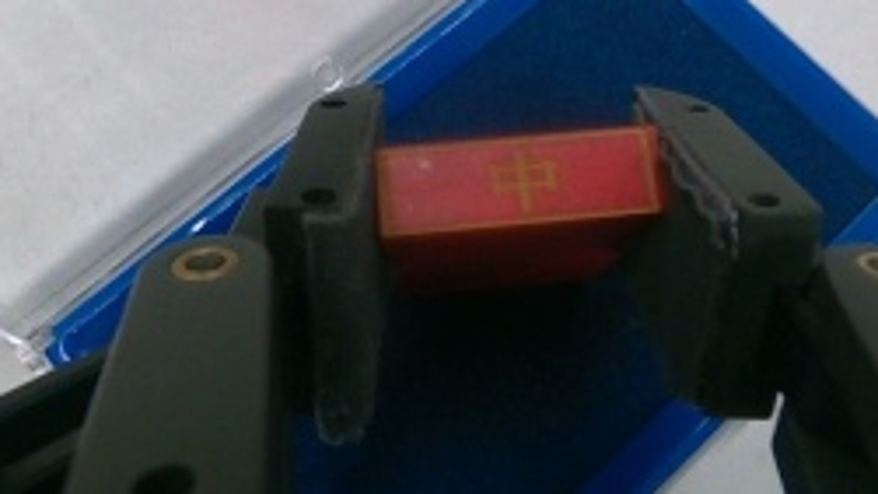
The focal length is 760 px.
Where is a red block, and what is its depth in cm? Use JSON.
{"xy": [512, 211], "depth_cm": 9.6}
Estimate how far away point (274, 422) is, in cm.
6.2
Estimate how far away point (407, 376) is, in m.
0.122
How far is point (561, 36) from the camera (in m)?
0.137
